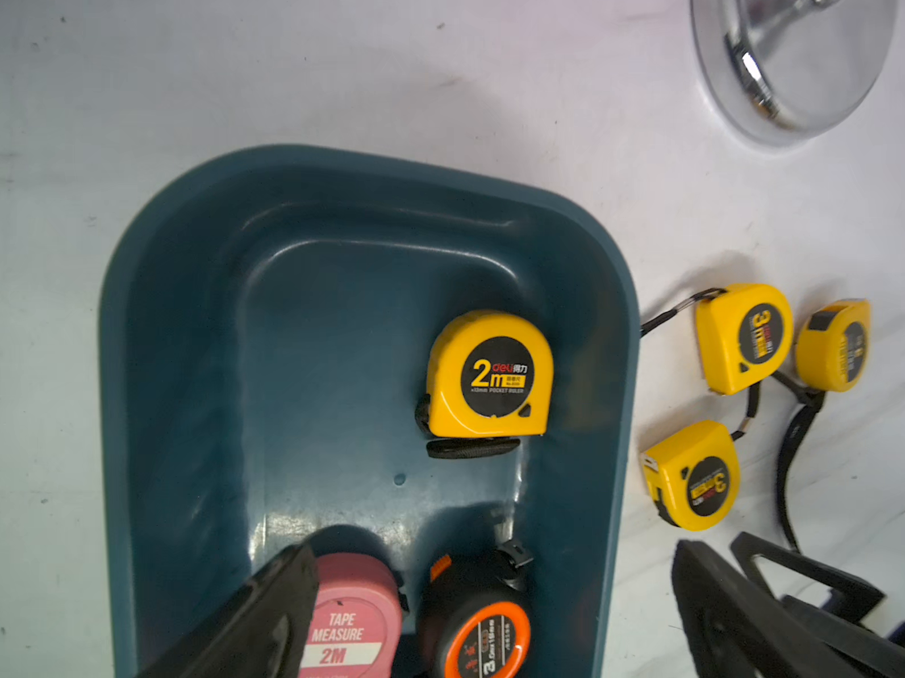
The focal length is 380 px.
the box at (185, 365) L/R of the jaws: left
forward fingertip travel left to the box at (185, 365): 4.4 cm
